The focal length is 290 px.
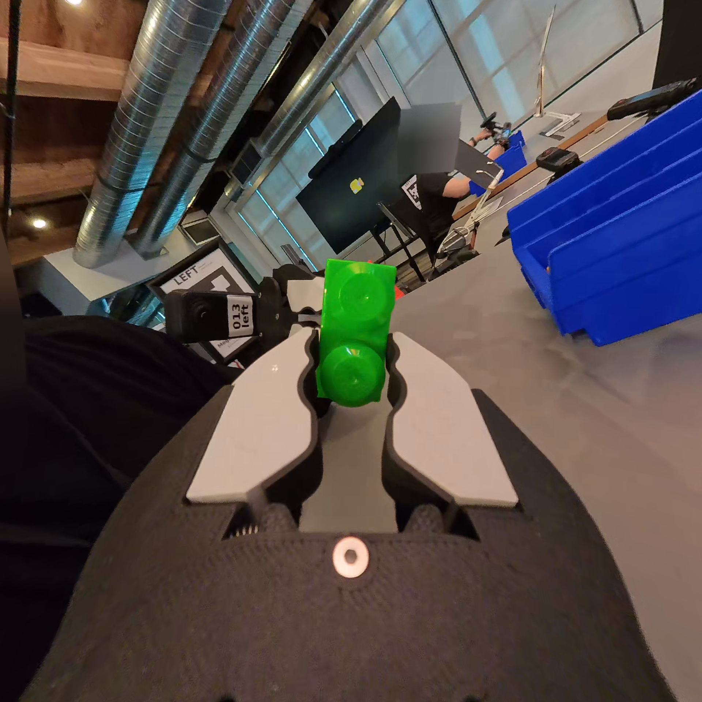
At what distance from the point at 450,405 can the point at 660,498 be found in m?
0.155

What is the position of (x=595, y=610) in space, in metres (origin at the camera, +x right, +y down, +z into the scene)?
(0.040, 0.042, 0.048)

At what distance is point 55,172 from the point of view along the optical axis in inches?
122.93

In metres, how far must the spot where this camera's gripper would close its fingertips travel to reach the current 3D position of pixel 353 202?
4.209

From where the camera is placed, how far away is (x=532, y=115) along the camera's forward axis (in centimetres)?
379.4

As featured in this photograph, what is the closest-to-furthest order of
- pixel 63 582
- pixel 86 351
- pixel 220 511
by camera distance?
1. pixel 220 511
2. pixel 63 582
3. pixel 86 351

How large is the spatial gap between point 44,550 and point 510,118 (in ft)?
17.776

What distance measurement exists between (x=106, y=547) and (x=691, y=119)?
1.729 ft

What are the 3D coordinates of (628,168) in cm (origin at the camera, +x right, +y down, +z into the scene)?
(30.5, -20.0, 32.4)

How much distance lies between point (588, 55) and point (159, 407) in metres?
5.473

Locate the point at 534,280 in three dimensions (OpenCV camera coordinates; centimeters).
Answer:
(18.9, -7.2, 30.3)

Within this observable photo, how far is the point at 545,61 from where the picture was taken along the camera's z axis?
11.569ft

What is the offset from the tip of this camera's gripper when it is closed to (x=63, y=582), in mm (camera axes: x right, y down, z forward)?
(-222, 186, 82)

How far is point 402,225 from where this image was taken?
194.5 centimetres

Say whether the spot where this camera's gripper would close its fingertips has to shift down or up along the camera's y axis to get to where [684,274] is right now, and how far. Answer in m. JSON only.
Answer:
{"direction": "up", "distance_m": 0.046}

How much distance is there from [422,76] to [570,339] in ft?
17.119

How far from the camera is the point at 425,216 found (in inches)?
86.05

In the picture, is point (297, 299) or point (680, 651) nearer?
point (680, 651)

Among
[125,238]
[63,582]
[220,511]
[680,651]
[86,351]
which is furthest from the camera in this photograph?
[125,238]

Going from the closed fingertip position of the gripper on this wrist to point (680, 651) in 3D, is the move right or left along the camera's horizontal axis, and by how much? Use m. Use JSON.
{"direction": "right", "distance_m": 0.125}

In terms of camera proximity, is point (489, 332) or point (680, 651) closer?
point (680, 651)

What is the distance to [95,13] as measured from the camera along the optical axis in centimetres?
232.0

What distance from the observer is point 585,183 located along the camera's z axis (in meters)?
0.345

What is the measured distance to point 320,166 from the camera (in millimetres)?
3731

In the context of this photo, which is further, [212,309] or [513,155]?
[513,155]

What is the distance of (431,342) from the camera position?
1.509 ft
